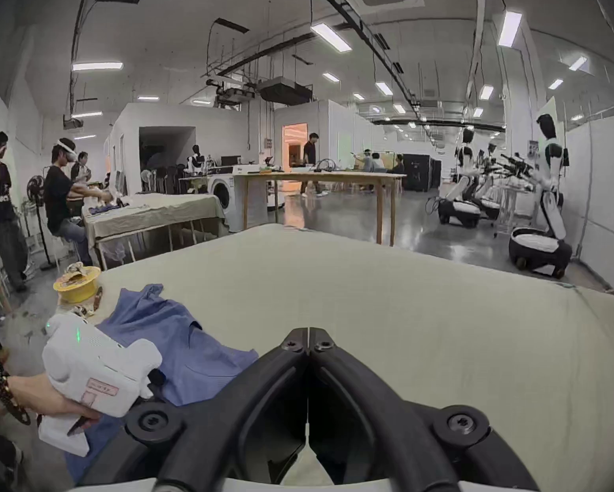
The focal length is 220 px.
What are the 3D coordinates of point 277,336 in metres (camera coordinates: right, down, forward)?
(-0.061, 0.185, 0.435)

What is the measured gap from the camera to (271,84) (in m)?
5.383

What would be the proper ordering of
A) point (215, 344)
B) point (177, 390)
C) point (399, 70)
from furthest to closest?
point (399, 70) > point (215, 344) > point (177, 390)

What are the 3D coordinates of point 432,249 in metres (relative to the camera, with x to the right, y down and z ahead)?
(1.373, 0.049, 2.220)

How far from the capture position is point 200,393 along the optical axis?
0.287 meters

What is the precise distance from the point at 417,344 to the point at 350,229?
2.766 metres

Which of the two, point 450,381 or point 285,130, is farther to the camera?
point 285,130

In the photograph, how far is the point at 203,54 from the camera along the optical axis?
4.914m

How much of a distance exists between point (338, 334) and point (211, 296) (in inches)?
14.04

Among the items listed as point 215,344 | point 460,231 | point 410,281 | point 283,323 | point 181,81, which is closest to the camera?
point 215,344

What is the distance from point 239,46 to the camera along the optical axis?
500.6 cm

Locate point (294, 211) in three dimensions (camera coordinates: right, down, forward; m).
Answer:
(-0.242, -0.661, 4.298)

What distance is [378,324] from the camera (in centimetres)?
46.4

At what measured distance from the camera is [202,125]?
611.4cm

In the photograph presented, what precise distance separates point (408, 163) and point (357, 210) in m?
4.384

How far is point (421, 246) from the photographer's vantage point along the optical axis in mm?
2333

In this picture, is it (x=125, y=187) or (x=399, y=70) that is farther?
(x=399, y=70)

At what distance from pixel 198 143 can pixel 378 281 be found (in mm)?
7424

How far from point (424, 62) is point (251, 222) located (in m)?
8.161

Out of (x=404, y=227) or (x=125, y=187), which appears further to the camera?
(x=125, y=187)

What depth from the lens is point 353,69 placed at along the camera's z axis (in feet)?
21.361

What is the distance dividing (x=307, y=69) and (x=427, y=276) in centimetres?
928.2

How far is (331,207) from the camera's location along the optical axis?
15.371ft
